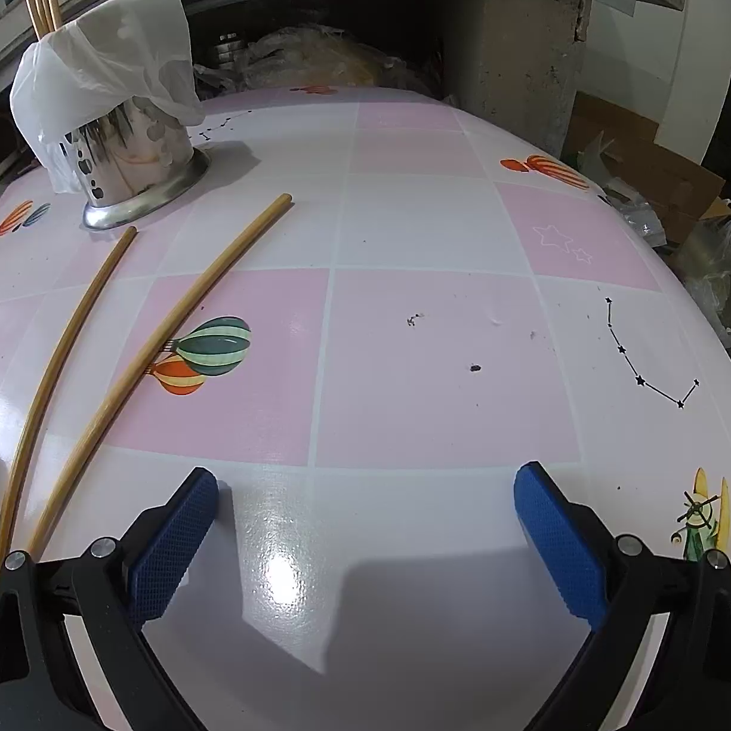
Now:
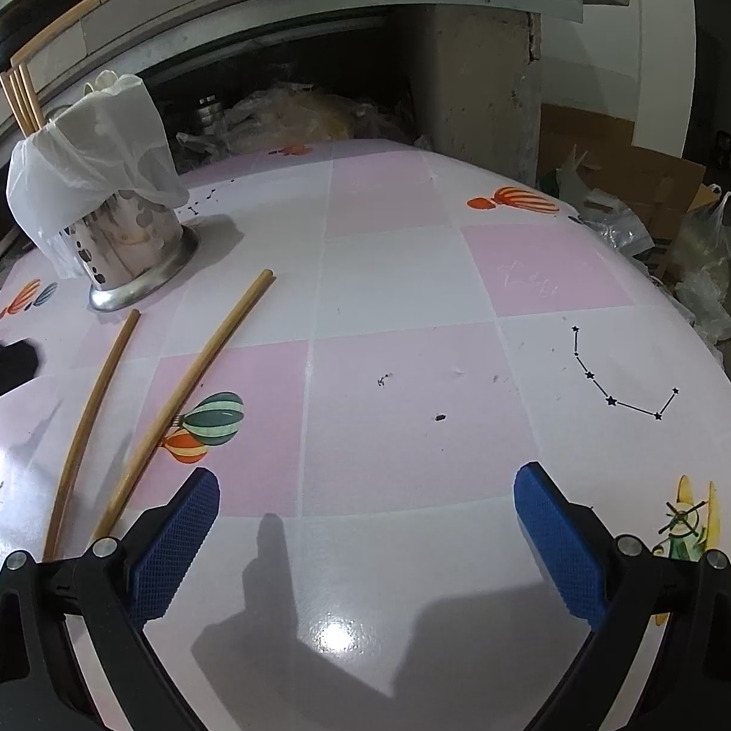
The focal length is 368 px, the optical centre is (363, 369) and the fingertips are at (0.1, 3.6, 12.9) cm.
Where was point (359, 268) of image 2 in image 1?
[387, 204]
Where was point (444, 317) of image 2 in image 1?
[479, 265]
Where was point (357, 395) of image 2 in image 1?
[383, 332]
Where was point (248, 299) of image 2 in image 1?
[262, 222]
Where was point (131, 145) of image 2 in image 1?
[155, 51]
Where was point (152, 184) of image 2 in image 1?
[170, 95]
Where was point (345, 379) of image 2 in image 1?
[369, 314]
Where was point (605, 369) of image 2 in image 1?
[635, 347]
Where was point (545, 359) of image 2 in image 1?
[581, 325]
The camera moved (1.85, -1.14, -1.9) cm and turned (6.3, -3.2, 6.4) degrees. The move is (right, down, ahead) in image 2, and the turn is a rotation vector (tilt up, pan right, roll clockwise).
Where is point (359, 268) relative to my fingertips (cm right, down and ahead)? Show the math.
In image 1: (387, 204)
Lens distortion: small
Without the rotation = (387, 204) rotated by (-6.3, 3.2, -6.4) degrees = (391, 247)
Disparity in x = 391 - 359 = 32 px
Pixels from centre = 391 - 363 = 28 px
Depth = (focal length * move right - pixels from centre * move ahead) / disparity = (368 * 1.85 - 28 * (-1.9)) / 32 = (680.8 - (-53.2)) / 32 = 734 / 32 = 22.9 cm
Right of the camera: about -0.3 cm
Down from the camera: about -6.5 cm
Offset = (right, down, depth) - fingertips = (-0.3, -6.5, 22.9) - (0.1, 3.6, 12.9) = (-0.4, -10.1, 10.0) cm
Between the fingers? no
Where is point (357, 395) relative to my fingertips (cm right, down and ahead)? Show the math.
In image 1: (383, 332)
Lens distortion: small
Without the rotation = (383, 332) rotated by (-6.3, 3.2, -6.4) degrees = (402, 369)
Disparity in x = 402 - 357 = 45 px
Pixels from centre = 402 - 363 = 39 px
Depth = (focal length * move right - pixels from centre * move ahead) / disparity = (368 * 1.85 - 39 * (-1.9)) / 45 = (680.8 - (-74.1)) / 45 = 754.9 / 45 = 16.8 cm
Right of the camera = (x - centre x) * depth / focal length = (357 - 363) * 16.8 / 368 = -0.3 cm
Down from the camera = (y - centre y) * depth / focal length = (395 - 369) * 16.8 / 368 = 1.2 cm
Offset = (right, down, depth) - fingertips = (-0.3, 1.2, 16.8) - (0.1, 3.6, 12.9) = (-0.4, -2.4, 3.9) cm
Between the fingers? no
